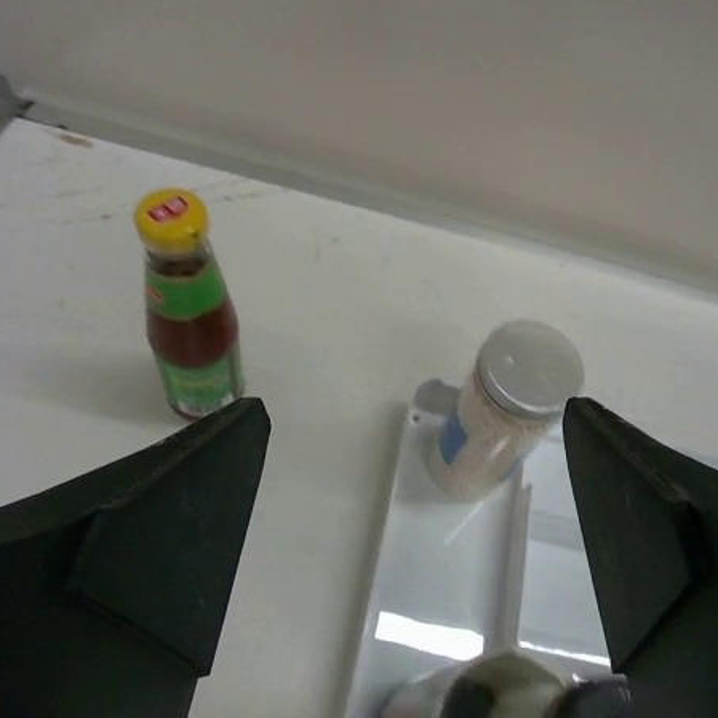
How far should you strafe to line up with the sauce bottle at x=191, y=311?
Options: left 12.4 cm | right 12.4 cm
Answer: left 12.4 cm
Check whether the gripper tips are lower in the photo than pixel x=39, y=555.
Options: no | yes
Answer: no
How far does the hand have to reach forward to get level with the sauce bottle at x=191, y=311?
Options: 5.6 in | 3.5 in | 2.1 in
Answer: 5.6 in
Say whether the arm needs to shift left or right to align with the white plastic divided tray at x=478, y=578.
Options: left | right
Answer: right
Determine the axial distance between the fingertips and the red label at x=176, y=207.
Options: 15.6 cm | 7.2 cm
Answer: 15.6 cm
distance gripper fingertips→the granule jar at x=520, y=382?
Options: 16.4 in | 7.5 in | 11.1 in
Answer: 7.5 in
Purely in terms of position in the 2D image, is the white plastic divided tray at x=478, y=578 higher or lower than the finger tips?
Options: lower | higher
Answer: lower
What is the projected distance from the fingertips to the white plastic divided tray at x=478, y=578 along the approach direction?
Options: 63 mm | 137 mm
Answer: 63 mm
